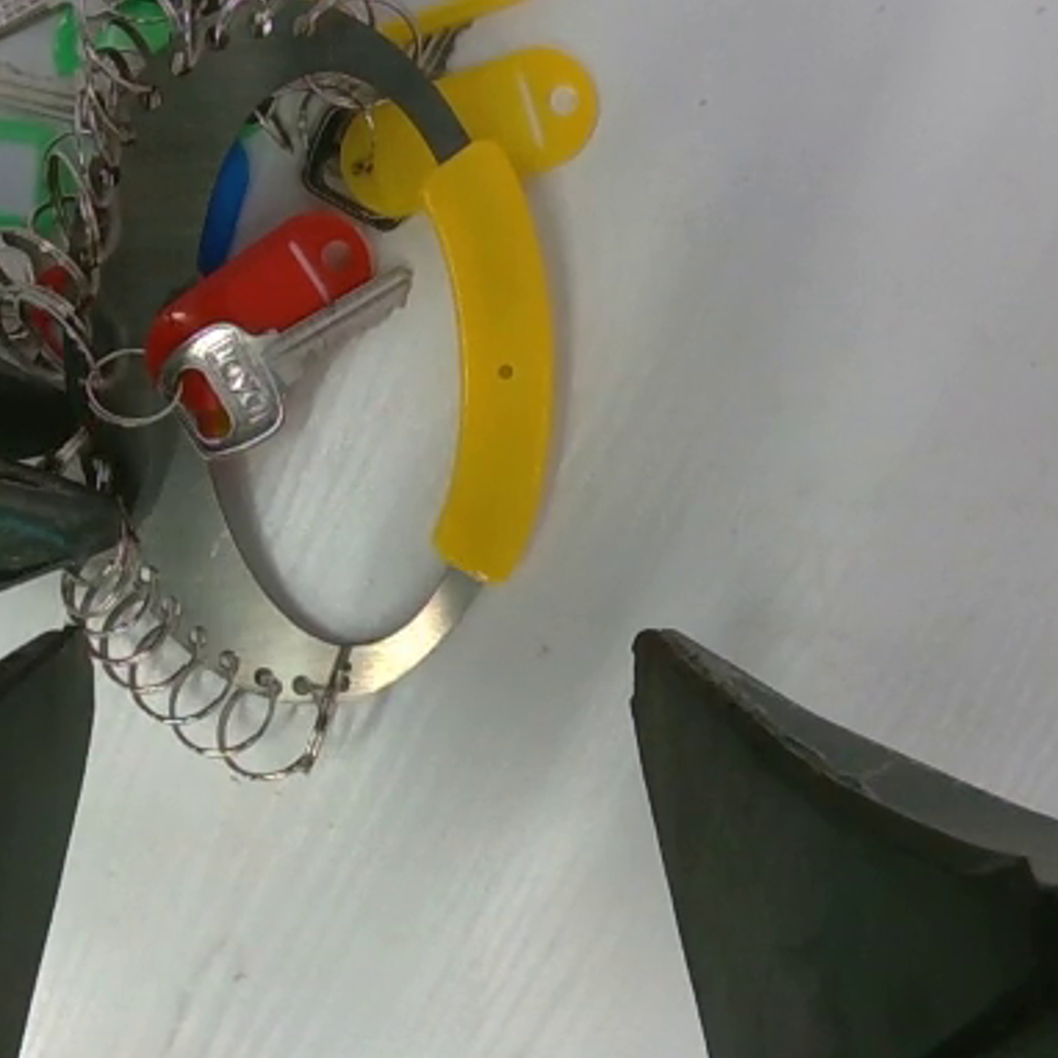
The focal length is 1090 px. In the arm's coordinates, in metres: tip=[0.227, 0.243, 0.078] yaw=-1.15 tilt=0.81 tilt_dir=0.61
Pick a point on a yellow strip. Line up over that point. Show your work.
Yellow strip: at (474, 200)
Where the gripper would land: (429, 580)
Error right in the picture ≈ 0.009 m
Error up in the picture ≈ 0.072 m
Picture right, in the arm's axes = (cos(yaw), sin(yaw)) = (cos(-1.15), sin(-1.15)) = (0.408, -0.913)
Picture up, in the arm's axes = (-sin(yaw), cos(yaw)) = (0.913, 0.408)
Move = error right × picture right + error up × picture up = 0.009 × (0.408, -0.913) + 0.072 × (0.913, 0.408) = (0.069, 0.021) m
New position = tip + move = (0.227, 0.243) + (0.069, 0.021) = (0.296, 0.264) m
Length of the move = √(0.069² + 0.021²) = 0.072 m
Lined up to begin with (within 0.02 m)? 0.072 ≥ 0.02, so no
